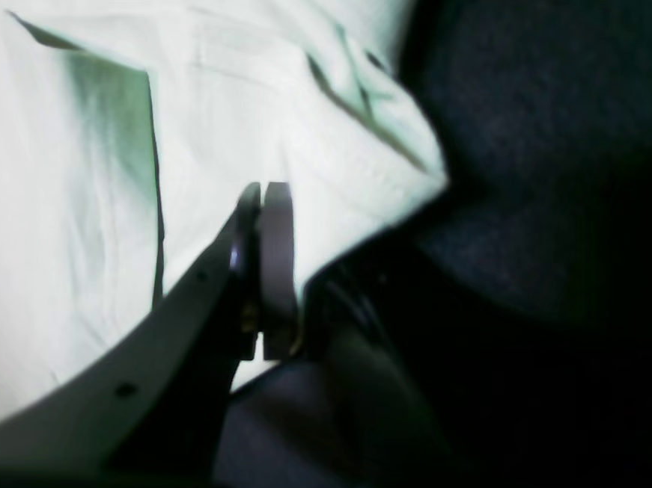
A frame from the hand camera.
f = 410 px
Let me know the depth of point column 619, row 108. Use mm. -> The distance between the lens and point column 619, row 108 is 72 millimetres.
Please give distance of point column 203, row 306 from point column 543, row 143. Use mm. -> The segment joining point column 203, row 306 and point column 543, row 143 has a length of 69 millimetres.
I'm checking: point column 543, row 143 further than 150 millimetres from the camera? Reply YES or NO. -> NO
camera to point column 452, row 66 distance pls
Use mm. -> The distance between the lens and point column 452, row 66 is 85 millimetres.
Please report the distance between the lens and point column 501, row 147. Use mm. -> Point column 501, row 147 appears at a camera distance of 83 millimetres.
